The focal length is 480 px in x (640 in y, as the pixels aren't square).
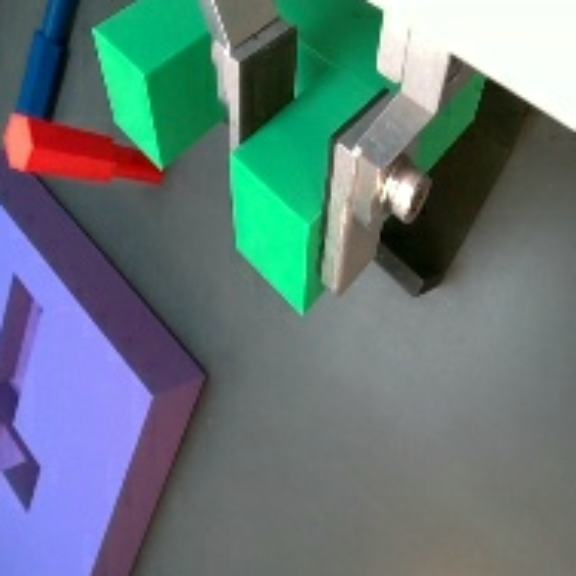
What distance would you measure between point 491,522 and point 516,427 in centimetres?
3.9

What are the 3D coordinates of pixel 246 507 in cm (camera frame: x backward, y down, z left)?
(-30.4, 10.6, 2.7)

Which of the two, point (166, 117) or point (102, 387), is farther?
point (102, 387)

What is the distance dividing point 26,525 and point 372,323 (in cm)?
26.7

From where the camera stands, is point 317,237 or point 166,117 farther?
point 166,117

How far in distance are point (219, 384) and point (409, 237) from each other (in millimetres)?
140

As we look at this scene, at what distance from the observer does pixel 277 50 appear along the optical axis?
0.140 meters

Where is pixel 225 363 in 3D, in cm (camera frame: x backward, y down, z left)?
(-30.6, 3.6, 4.0)

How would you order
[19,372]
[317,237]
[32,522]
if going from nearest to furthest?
1. [317,237]
2. [32,522]
3. [19,372]

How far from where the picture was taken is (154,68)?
6.33 inches

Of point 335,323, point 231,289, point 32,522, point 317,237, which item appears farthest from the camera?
point 32,522

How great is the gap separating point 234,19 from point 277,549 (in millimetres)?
242

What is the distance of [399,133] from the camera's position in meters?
0.115

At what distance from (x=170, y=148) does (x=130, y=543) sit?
24.2cm

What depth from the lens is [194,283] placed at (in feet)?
1.030

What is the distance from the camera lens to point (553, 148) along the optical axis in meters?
0.219

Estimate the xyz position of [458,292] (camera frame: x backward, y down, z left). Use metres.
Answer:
(-0.240, 0.002, -0.084)

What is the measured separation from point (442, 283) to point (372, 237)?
11.9 cm

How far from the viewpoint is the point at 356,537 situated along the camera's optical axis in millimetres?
271

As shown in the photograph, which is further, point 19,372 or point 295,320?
point 19,372

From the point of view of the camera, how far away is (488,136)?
0.225 meters

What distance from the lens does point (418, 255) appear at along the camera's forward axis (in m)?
0.241

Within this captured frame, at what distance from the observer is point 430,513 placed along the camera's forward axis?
0.251 meters
